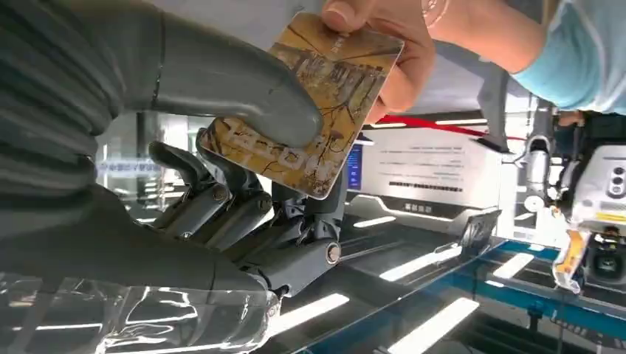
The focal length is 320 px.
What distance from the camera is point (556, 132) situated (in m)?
1.541

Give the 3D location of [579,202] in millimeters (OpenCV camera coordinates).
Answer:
(1179, 102, 1400)

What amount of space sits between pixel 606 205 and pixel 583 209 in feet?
0.263

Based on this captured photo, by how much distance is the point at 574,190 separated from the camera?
142.5cm

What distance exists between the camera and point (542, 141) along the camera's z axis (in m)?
1.515

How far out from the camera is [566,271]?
1.438 metres

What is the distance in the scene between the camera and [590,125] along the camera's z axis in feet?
4.579

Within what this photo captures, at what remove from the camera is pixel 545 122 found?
151.3 cm

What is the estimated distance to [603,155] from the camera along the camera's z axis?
1.332 m

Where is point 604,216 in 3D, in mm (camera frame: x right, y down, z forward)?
(1226, 156, 1331)

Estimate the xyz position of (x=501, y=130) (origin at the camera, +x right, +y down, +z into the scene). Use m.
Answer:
(1.487, -0.391, 2.511)

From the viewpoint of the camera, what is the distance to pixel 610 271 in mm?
1408

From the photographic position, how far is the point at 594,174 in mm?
1357
